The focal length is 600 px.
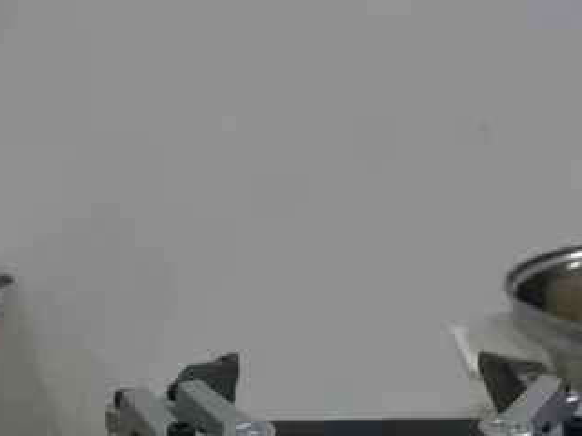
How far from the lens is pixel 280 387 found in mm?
675

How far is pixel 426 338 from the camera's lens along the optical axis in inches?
25.78

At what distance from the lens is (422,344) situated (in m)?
0.656

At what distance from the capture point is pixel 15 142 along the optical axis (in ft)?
2.178

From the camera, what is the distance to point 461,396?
660 millimetres

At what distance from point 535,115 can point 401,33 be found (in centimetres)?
16.5

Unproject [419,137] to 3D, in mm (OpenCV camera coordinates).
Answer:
(136, -85, 625)

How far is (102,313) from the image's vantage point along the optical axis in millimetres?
680

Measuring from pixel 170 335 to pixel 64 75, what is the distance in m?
0.302

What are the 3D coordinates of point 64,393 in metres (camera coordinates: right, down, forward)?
(-0.257, 0.200, 0.694)

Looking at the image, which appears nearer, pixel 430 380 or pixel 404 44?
pixel 404 44

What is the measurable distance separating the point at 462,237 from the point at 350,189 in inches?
5.21

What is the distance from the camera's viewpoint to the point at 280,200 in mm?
648

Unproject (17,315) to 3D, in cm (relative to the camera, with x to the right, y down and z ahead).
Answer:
(-30.6, 10.9, 68.7)

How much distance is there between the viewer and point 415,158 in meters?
0.628

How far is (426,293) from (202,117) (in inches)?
12.10

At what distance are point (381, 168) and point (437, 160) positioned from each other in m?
0.060

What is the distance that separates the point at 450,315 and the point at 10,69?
543 millimetres

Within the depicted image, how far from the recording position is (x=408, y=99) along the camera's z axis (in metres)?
0.620

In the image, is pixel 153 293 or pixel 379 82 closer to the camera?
pixel 379 82

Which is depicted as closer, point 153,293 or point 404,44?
point 404,44
